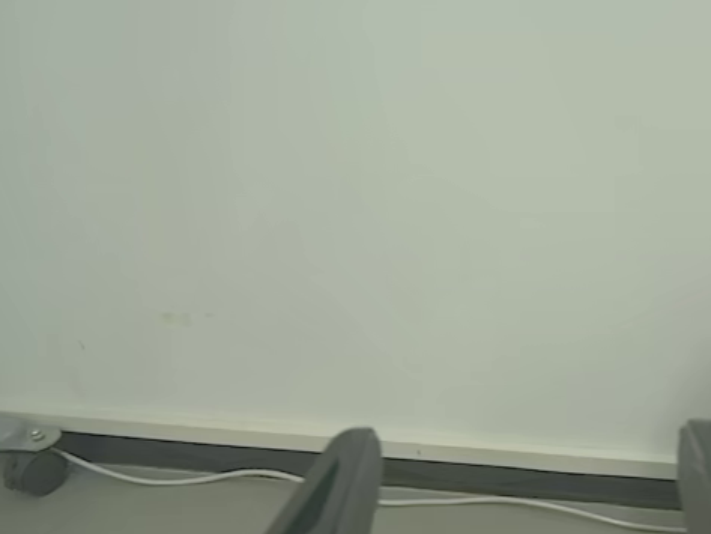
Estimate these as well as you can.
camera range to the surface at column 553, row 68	62.7 cm.
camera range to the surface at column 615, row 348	71.4 cm.
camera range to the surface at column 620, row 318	69.7 cm.
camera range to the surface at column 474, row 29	63.7 cm.
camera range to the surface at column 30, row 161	84.3 cm.
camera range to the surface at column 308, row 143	73.2 cm.
